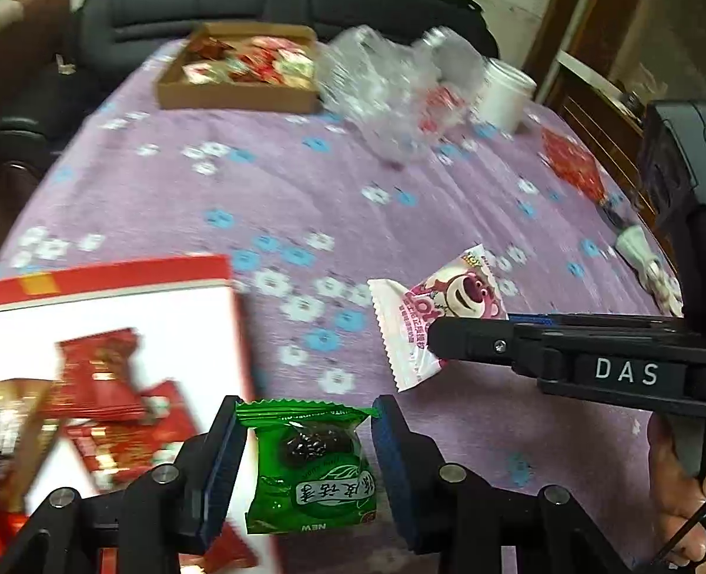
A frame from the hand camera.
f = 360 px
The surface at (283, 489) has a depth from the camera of 10 cm.
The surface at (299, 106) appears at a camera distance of 40 cm.
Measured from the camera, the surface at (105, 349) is 15 cm away.
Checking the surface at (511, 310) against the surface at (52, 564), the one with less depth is the surface at (52, 564).
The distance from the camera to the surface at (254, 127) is 37 cm.
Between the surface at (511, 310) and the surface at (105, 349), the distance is 30 cm.
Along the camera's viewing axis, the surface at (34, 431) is 12 cm out.
